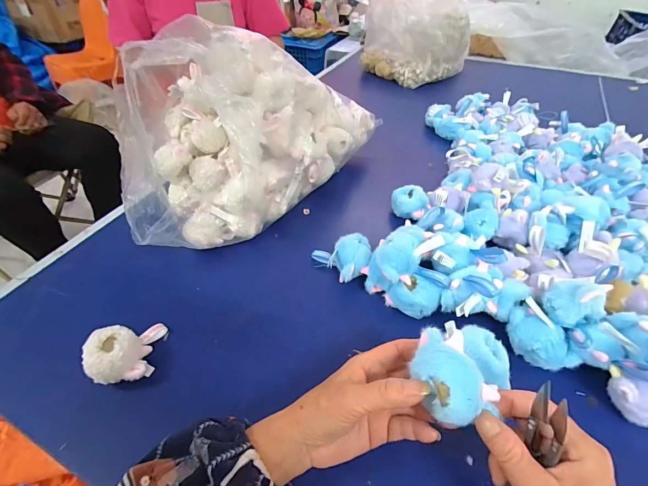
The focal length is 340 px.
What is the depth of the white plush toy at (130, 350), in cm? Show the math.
Edges: (87, 337), (166, 337)
Real span ≈ 8.4 cm
Apparent span = 166 - 87 = 79 px
Depth = focal length * real span / apparent span = 340 * 8.4 / 79 = 36.2 cm
